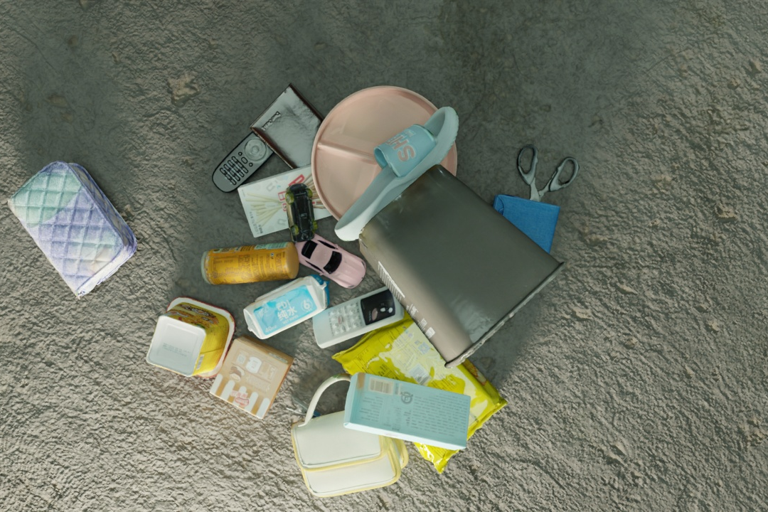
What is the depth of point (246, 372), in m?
0.986
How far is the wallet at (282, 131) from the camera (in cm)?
103.2
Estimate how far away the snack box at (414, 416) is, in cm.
93.3
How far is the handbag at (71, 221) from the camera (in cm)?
104.6
